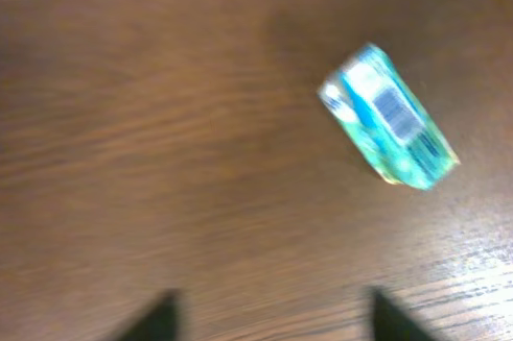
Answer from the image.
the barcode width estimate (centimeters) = 1.4
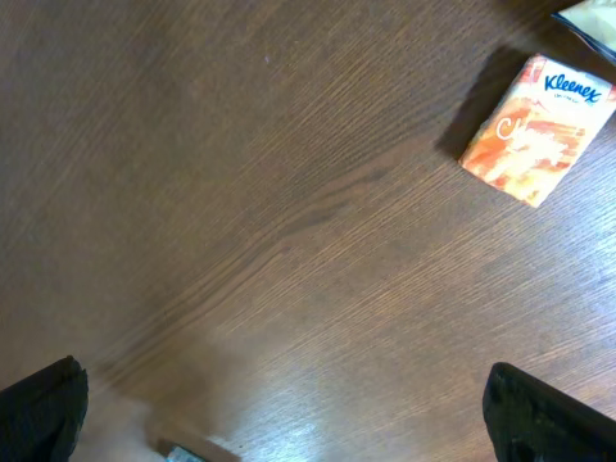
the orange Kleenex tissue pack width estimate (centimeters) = 5.3
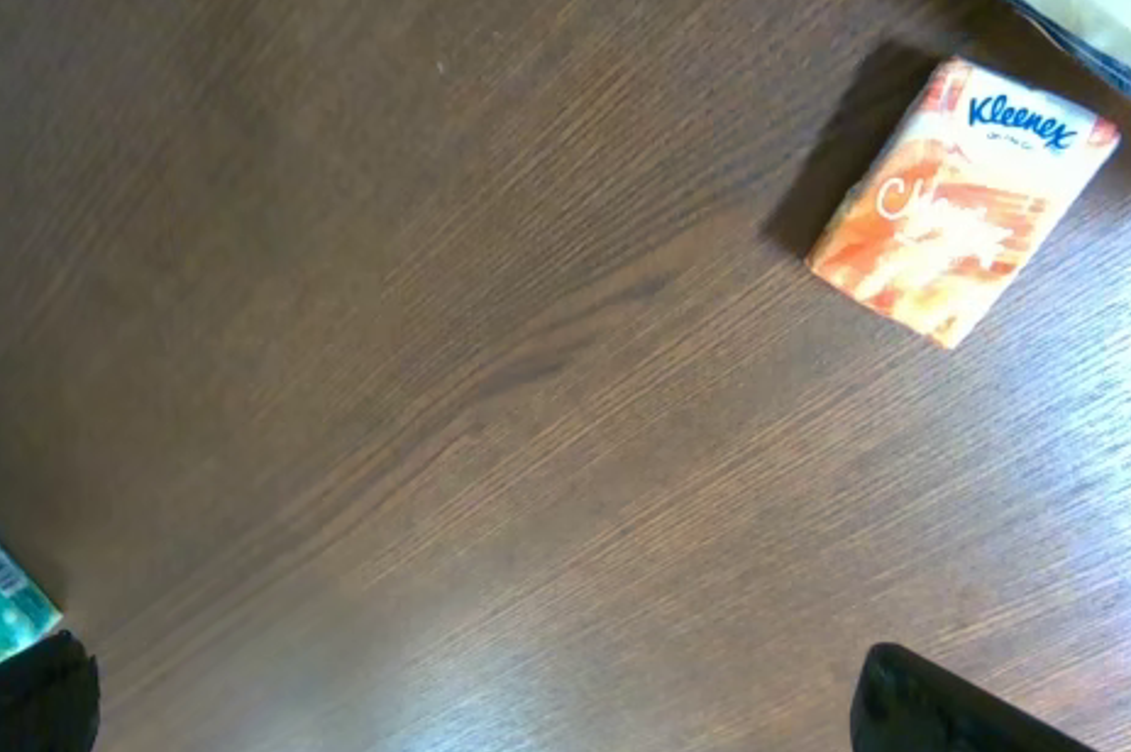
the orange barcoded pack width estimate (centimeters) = 5.2
